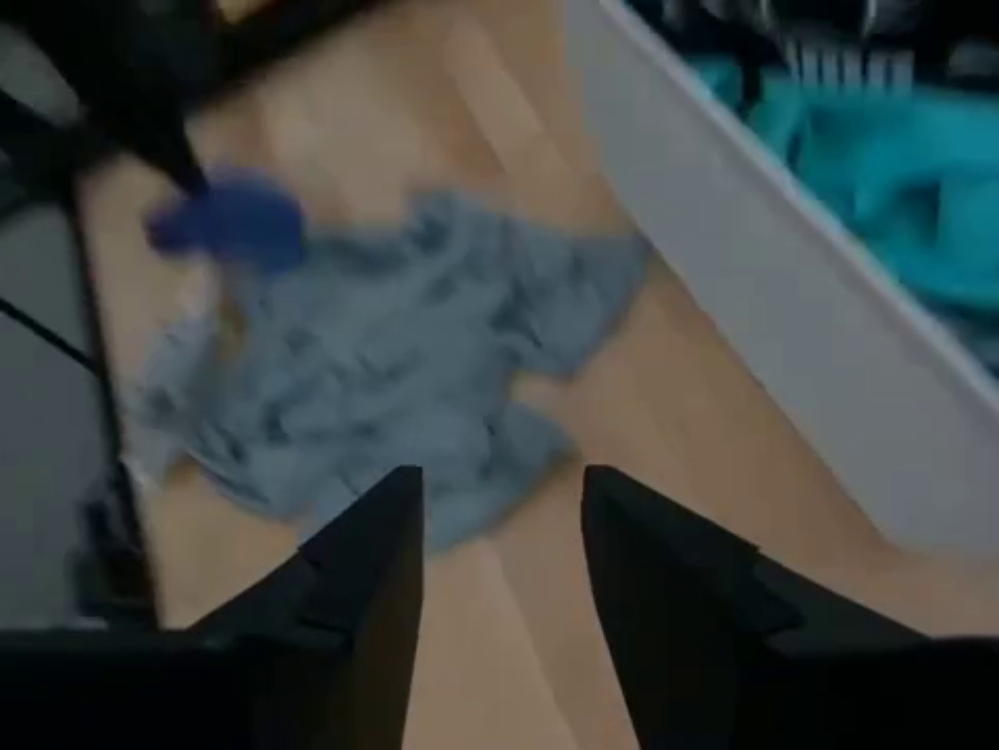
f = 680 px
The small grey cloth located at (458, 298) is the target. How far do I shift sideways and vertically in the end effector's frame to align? Right: 0.004 m / down: 0.059 m
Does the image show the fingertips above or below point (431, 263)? Below
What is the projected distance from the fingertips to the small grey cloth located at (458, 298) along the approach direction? 0.368 m
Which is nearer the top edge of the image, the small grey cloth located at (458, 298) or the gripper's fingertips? The small grey cloth located at (458, 298)
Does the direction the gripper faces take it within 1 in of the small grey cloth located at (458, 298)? No
